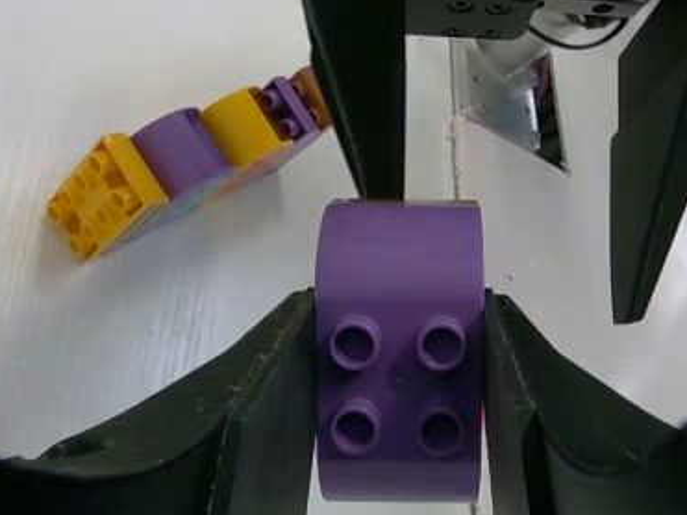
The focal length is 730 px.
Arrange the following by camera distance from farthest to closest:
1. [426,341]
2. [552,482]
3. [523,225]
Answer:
[523,225], [426,341], [552,482]

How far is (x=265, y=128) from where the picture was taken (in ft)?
1.10

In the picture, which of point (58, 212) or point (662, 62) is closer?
point (662, 62)

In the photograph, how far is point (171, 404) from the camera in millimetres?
94

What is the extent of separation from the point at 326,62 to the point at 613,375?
0.44 m

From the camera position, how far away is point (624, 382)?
53.1 centimetres

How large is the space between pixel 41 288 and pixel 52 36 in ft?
0.41

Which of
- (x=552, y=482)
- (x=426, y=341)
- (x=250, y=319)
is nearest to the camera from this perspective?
(x=552, y=482)

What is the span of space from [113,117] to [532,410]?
31.8 cm

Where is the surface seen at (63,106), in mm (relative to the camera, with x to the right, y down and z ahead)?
(-128, -70, 349)

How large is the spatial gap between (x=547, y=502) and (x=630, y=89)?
14.6 cm

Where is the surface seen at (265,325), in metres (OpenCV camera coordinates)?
(-0.013, 0.012, 0.129)

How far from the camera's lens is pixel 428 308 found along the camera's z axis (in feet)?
0.44

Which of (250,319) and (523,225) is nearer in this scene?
(250,319)

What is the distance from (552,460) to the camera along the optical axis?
68 mm

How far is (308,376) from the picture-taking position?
0.14m

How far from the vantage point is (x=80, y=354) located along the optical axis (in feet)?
1.03

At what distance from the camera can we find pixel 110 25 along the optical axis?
379 millimetres

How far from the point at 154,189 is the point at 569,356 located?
32.6cm

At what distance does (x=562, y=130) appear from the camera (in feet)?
2.00

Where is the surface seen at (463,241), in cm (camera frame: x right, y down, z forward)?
(2.3, -0.3, 13.9)

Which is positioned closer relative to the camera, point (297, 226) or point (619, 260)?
point (619, 260)
